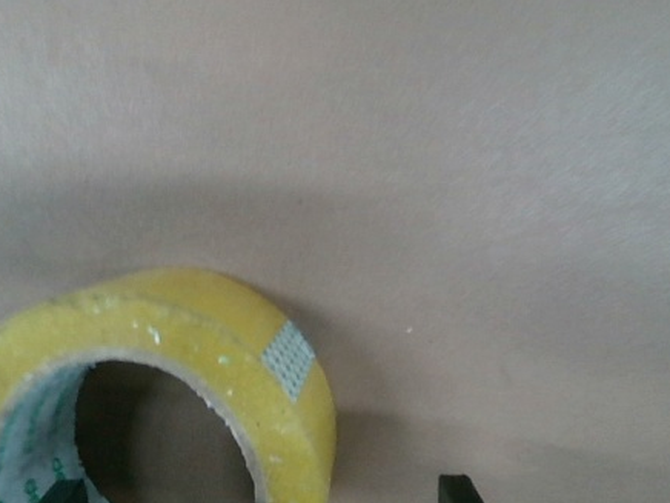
What's the camera's distance to the spot at pixel (9, 243)?
a. 19.3 cm
b. 36.0 cm
c. 10.4 cm
d. 5.6 cm
Answer:
a.
Is the spot at pixel (561, 3) less than 40 cm away from where the picture was taken?
a. No
b. Yes
Answer:
b.
Can you tell how far the spot at pixel (573, 496) is from the camera?
a. 9.5 cm
b. 18.7 cm
Answer:
b.
